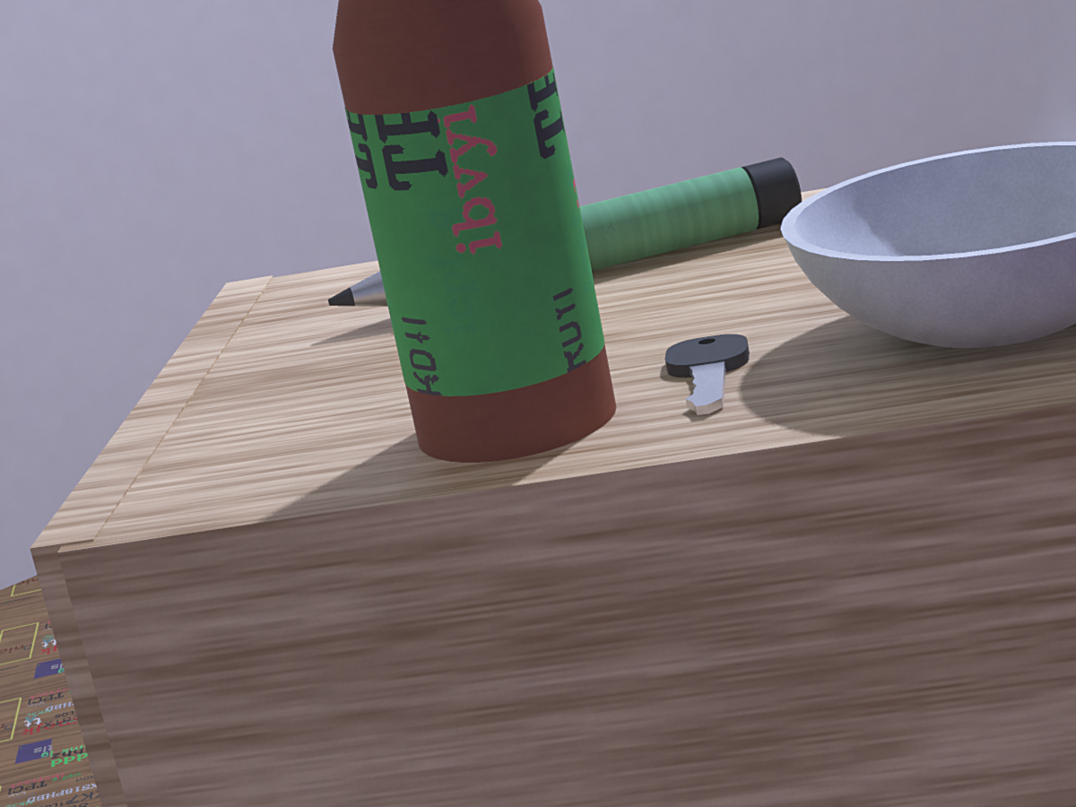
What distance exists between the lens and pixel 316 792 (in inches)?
19.11

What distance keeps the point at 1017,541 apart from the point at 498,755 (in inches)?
4.59

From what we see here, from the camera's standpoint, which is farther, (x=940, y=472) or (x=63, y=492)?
(x=63, y=492)

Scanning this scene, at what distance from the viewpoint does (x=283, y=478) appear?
489 mm

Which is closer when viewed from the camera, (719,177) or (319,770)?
(319,770)

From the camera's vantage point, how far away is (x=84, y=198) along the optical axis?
389.7cm

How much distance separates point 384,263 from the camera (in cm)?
47.3

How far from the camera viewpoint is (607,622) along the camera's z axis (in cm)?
46.6

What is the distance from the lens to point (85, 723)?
488 mm

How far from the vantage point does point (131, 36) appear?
3903 millimetres

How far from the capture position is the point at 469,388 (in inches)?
18.47

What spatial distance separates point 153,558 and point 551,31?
13.212ft

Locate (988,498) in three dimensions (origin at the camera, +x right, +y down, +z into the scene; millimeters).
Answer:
(89, 19, 451)

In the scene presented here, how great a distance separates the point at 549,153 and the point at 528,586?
0.089 m

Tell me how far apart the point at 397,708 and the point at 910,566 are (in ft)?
0.364

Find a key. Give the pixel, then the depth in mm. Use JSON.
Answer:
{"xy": [707, 367], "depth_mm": 498}

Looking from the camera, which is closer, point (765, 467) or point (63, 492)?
point (765, 467)

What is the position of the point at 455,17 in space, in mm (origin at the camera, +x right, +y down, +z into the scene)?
(-16, -76, 446)
